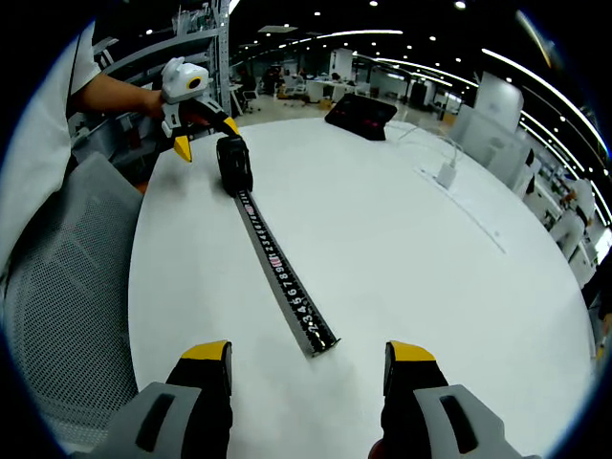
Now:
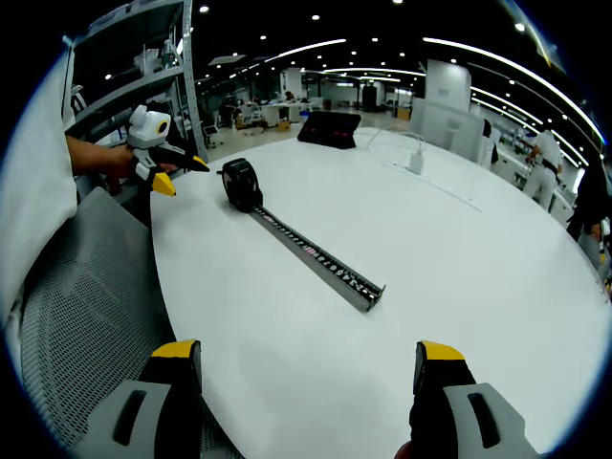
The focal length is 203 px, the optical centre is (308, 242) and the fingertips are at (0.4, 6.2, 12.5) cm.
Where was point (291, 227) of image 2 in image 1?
[268, 225]
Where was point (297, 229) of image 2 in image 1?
[275, 227]
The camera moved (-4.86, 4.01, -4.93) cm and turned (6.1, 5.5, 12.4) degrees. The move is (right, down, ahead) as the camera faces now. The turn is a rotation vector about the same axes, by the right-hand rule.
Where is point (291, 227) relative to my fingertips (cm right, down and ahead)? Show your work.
Same point in image 1: (268, 225)
Lens distortion: small
Corrected for the turn = (268, 225) rotated by (-6.1, -5.5, -12.4) degrees = (247, 258)
Shift in x = 247 - 291 = -44 px
Pixels from centre = 247 - 308 = -61 px
Depth = (focal length * move right - pixels from centre * move ahead) / shift = (203 * (-4.86) - (-61) * (-4.93)) / (-44) = (-986.58 - 300.73) / (-44) = -1287.31 / (-44) = 29.3 cm
Right of the camera = (x - centre x) * depth / focal length = (291 - 308) * 29.3 / 203 = -2.5 cm
Down from the camera = (y - centre y) * depth / focal length = (227 - 242) * 29.3 / 203 = -2.2 cm
From the fingertips = (right, down, depth) - fingertips = (-2.5, -2.2, 29.3) - (0.4, 6.2, 12.5) = (-2.9, -8.4, 16.8) cm
Between the fingers? no
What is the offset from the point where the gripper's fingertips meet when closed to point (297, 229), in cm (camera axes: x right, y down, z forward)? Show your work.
Same point in image 1: (275, 227)
Lens distortion: small
Corrected for the turn = (275, 227) rotated by (-6.1, -5.5, -12.4) degrees = (255, 258)
Shift in x = 255 - 297 = -42 px
Pixels from centre = 255 - 308 = -53 px
Depth = (focal length * move right - pixels from centre * move ahead) / shift = (203 * (-4.86) - (-53) * (-4.93)) / (-42) = (-986.58 - 261.29) / (-42) = -1247.87 / (-42) = 29.7 cm
Right of the camera = (x - centre x) * depth / focal length = (297 - 308) * 29.7 / 203 = -1.6 cm
Down from the camera = (y - centre y) * depth / focal length = (229 - 242) * 29.7 / 203 = -1.9 cm
From the fingertips = (right, down, depth) - fingertips = (-1.6, -1.9, 29.7) - (0.4, 6.2, 12.5) = (-2.0, -8.1, 17.2) cm
Between the fingers? no
